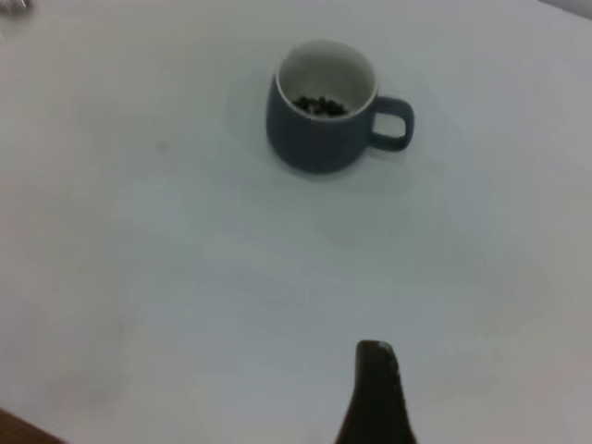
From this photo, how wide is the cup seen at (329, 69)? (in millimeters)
98 mm.
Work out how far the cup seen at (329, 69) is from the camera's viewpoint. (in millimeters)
470 mm.
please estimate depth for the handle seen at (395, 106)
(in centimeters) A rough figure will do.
48 cm.
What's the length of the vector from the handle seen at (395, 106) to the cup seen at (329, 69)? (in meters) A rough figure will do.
0.06 m.
